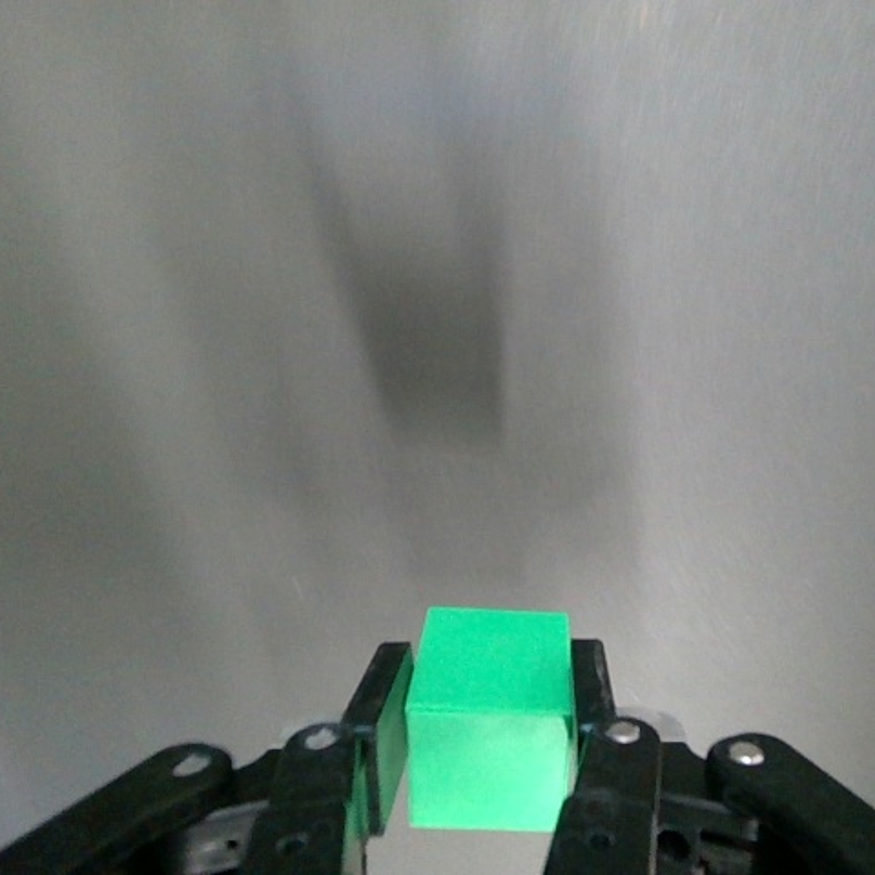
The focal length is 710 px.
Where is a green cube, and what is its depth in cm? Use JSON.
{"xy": [483, 720], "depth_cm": 13.9}
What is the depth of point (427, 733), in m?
0.141
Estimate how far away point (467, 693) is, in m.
0.142
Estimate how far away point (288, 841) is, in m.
0.086
